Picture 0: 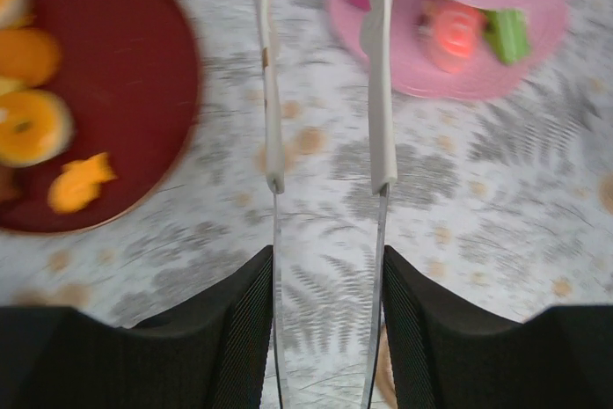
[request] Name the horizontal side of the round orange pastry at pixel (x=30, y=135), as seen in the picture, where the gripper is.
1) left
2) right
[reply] 2
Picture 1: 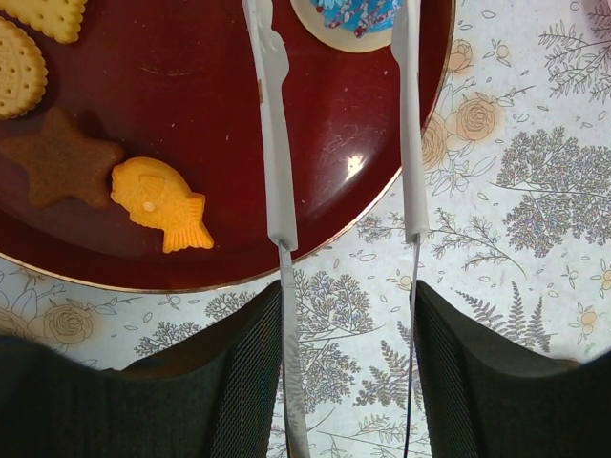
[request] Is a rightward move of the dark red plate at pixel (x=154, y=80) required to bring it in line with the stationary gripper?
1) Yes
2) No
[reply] 1
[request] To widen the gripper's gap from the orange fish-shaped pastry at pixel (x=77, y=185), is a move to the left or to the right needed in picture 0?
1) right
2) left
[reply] 1
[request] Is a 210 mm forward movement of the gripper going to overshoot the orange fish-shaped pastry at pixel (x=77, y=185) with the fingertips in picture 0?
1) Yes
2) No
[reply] 1
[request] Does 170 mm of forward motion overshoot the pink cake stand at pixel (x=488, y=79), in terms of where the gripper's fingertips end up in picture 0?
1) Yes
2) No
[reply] 2
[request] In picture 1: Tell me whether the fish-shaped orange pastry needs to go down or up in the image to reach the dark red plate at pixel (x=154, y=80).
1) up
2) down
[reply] 1
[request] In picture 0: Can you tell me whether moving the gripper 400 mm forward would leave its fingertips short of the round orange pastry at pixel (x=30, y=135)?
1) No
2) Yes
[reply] 1
